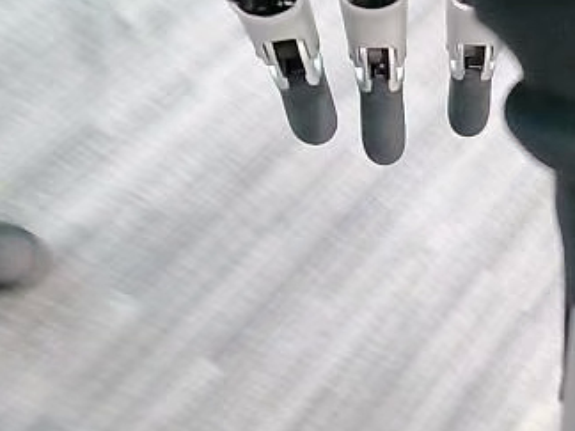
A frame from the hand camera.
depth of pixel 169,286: 54 cm.
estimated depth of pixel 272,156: 57 cm.
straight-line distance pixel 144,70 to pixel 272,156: 14 cm.
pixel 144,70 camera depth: 56 cm.
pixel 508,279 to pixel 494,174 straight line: 14 cm.
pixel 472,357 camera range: 61 cm.
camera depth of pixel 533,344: 64 cm.
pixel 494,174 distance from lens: 64 cm.
